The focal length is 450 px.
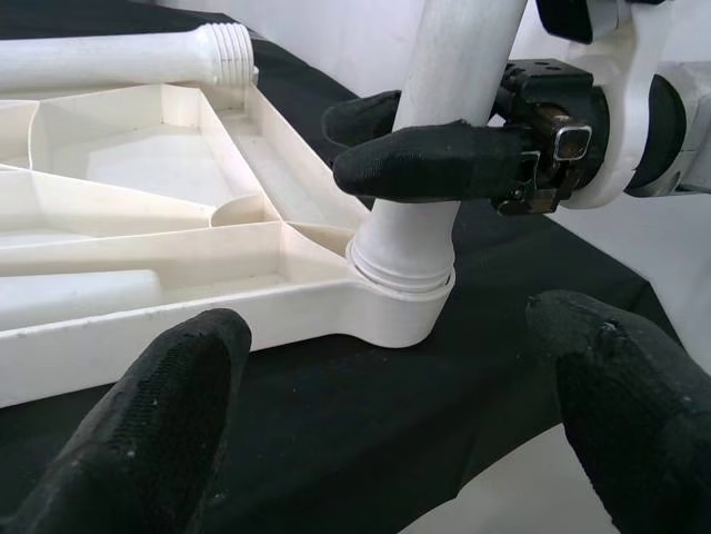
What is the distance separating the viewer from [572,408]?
81 mm

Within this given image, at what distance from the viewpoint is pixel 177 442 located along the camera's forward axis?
6.7 cm

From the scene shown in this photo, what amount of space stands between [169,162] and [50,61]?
12.1 centimetres

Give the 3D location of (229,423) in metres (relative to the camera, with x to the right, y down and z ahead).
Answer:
(-0.024, 0.029, 0.085)

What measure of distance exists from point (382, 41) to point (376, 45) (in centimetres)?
1.2

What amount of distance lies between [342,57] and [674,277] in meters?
0.45

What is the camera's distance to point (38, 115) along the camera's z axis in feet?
1.05

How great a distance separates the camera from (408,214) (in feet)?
0.67

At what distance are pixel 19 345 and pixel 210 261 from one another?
3.61 inches

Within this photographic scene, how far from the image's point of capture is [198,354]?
7.7 centimetres

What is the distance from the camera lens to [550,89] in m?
0.17

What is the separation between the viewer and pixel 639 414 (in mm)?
67

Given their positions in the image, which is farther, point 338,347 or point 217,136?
point 217,136

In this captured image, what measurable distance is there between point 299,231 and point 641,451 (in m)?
0.21

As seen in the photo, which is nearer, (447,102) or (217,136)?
(447,102)

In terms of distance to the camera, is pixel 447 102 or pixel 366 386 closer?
pixel 447 102

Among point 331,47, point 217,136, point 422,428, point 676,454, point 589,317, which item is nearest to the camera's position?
point 676,454

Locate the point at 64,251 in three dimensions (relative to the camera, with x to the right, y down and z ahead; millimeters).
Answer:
(-136, -8, 210)

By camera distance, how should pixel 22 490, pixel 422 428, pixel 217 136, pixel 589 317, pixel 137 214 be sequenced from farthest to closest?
pixel 217 136
pixel 137 214
pixel 422 428
pixel 22 490
pixel 589 317

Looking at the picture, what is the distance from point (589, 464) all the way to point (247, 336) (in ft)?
0.23

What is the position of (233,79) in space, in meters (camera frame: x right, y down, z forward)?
(-0.116, -0.174, 0.417)

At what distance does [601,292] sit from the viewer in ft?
1.08

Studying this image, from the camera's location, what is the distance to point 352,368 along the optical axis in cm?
23.3
